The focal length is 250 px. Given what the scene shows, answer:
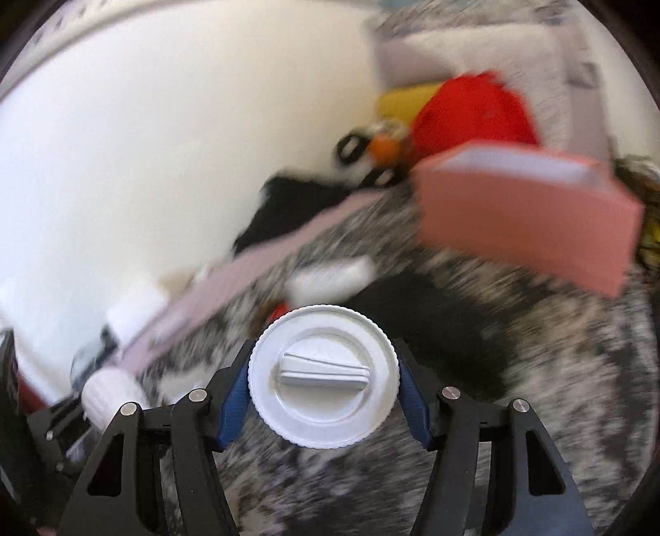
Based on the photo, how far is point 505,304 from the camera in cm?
24.5

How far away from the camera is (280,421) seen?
8.6cm

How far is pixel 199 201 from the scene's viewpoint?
0.58 m

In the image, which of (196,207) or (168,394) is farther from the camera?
(196,207)

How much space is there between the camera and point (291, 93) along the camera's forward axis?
2.083ft

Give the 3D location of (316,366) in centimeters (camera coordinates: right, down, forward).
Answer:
(-0.3, 3.3, 9.2)

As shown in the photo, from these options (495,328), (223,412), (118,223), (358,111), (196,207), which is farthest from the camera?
(358,111)

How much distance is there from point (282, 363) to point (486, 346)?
21.4cm

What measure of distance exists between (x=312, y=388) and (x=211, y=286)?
0.47 m

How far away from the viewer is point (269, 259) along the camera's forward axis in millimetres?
526

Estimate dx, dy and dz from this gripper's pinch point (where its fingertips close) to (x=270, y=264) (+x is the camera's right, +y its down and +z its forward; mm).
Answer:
(-108, -68, 369)

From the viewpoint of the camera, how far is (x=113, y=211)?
0.43 meters

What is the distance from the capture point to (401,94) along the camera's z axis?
2.525 feet

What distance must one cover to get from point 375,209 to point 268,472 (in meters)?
0.56

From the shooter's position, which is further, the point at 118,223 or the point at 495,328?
the point at 118,223

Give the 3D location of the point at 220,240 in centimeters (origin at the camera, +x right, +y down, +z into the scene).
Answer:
(-28.4, -11.0, 64.6)

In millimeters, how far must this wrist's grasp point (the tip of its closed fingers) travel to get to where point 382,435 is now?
115

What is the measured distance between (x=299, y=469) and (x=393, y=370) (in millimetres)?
153

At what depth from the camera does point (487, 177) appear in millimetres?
257

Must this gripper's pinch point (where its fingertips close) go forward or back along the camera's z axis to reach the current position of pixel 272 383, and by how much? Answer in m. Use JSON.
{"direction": "back", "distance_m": 0.037}

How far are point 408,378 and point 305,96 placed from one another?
0.86 metres

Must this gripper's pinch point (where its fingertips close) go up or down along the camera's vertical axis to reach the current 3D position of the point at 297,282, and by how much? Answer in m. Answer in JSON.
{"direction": "up", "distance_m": 0.034}

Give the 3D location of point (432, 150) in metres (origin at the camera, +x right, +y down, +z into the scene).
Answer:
(0.288, -0.346, 0.566)

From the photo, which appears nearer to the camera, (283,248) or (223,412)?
(223,412)

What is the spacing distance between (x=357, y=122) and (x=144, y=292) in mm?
886

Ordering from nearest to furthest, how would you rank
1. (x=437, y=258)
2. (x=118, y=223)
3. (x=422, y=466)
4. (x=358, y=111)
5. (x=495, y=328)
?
(x=422, y=466), (x=495, y=328), (x=437, y=258), (x=118, y=223), (x=358, y=111)

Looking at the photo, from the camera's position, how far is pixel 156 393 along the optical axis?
0.27m
